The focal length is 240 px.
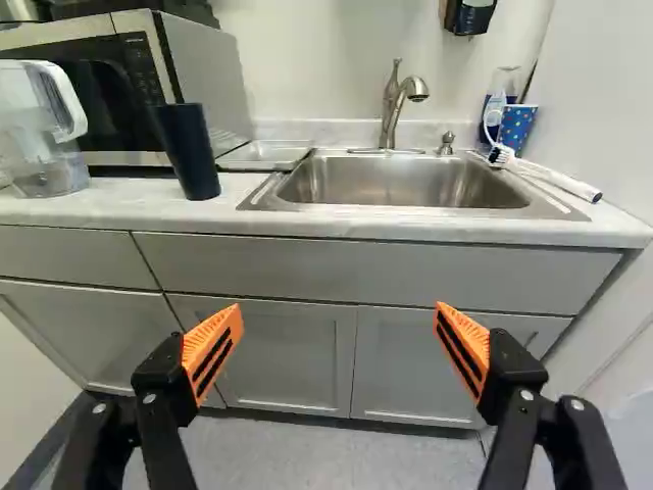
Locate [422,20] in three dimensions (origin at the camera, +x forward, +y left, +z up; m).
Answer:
(0.711, -0.257, 0.704)

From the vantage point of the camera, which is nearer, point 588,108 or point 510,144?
point 588,108

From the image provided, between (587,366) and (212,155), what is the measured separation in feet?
2.871

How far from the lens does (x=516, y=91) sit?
752 millimetres

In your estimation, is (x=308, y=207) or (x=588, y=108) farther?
(x=588, y=108)

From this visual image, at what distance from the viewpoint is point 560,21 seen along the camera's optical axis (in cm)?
59.2

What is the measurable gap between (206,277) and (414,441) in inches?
33.85

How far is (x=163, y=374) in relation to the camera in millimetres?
105

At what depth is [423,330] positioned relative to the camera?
53.7cm

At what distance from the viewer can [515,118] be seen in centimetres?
68.2

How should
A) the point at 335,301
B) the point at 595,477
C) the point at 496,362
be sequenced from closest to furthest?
the point at 595,477 → the point at 496,362 → the point at 335,301

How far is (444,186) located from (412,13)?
517mm

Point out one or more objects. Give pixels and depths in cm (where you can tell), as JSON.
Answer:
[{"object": "shallow clear tray", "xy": [267, 155]}, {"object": "faucet", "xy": [393, 107], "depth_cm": 70.9}, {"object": "blue dotted cup", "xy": [517, 127], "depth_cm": 69.0}, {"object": "dark navy cup", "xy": [189, 152], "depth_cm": 44.1}, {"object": "steel sink", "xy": [403, 184], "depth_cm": 82.1}, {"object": "white brush", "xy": [556, 181], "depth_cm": 53.4}]

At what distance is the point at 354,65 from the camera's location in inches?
31.00

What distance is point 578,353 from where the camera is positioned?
0.506 m

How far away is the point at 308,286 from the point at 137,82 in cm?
55.7

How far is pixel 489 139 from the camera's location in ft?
2.509

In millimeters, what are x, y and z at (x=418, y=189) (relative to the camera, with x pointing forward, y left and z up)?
(822, -277, 224)
